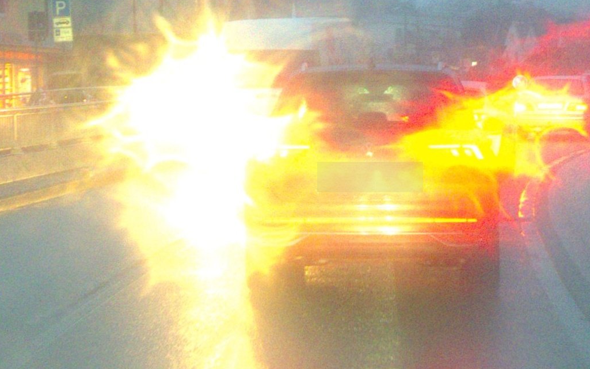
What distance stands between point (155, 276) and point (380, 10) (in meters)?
3.72

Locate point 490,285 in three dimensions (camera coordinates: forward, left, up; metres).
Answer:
(13.10, -1.30, -0.66)

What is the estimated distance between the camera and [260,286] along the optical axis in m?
13.1

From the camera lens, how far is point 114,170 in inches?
1226

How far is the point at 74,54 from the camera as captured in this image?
6295cm

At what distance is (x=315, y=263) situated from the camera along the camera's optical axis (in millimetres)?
13084

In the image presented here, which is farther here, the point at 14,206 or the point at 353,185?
the point at 14,206

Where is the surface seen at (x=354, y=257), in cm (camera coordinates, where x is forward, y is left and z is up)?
(1304, -39, -48)

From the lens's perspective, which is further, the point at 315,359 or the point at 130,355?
the point at 315,359

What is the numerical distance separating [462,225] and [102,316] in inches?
97.4

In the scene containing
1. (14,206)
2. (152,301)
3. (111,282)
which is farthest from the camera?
(14,206)

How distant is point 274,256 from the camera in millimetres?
13118

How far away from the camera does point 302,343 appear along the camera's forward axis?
12992mm

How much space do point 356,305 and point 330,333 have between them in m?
0.54

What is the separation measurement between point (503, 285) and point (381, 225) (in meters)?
0.90

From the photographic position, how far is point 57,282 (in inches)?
612

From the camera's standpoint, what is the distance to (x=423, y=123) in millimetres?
13135

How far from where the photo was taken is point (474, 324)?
12.9m

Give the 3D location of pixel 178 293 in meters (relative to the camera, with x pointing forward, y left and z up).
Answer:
(14.29, 0.84, -0.79)

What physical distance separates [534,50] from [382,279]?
45977 millimetres

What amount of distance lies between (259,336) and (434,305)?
120cm

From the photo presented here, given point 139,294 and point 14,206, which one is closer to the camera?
point 139,294

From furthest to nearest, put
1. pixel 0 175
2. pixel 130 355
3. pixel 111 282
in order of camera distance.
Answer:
1. pixel 0 175
2. pixel 111 282
3. pixel 130 355
